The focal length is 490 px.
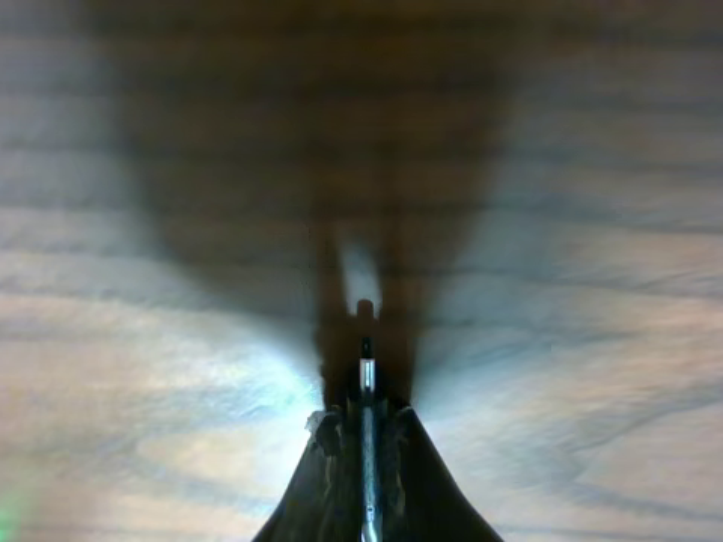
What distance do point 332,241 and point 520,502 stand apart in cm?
8.6

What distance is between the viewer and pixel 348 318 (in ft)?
0.262

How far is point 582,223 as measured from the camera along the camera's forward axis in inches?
2.68

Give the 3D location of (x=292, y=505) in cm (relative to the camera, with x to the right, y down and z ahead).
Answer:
(-0.9, 3.1, 6.4)

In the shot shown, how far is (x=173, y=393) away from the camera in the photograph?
0.092 meters

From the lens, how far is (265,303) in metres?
0.078

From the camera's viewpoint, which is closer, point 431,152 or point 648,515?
point 431,152

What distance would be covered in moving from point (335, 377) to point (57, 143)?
56 millimetres

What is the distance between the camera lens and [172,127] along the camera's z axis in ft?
0.195

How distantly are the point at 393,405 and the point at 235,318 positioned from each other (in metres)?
0.035

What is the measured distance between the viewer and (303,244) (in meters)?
0.071

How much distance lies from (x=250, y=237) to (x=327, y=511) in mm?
38

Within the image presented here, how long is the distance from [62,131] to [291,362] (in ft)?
0.163

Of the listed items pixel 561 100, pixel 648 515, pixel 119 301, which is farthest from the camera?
pixel 648 515

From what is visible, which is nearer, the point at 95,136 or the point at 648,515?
the point at 95,136

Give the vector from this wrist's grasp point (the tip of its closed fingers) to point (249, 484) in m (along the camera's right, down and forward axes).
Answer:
(-0.024, 0.015, 0.018)

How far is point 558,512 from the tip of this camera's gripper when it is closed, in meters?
0.061

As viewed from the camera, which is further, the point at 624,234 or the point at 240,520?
the point at 240,520

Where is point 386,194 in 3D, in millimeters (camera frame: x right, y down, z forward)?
(3, -10, 65)

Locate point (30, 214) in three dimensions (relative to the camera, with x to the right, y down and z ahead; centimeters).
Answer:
(-4.6, -0.8, 6.7)

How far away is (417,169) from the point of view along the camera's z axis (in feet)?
0.207

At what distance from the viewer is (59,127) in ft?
0.194

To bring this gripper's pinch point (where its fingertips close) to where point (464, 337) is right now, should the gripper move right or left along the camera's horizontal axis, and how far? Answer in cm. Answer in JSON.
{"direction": "right", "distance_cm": 1.9}

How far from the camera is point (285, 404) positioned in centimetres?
9.4

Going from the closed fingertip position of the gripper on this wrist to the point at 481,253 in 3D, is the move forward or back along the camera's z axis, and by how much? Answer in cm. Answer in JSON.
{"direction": "back", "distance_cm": 2.4}

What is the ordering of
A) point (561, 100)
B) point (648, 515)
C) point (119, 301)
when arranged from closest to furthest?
1. point (561, 100)
2. point (119, 301)
3. point (648, 515)

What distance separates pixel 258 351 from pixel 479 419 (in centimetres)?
4.6
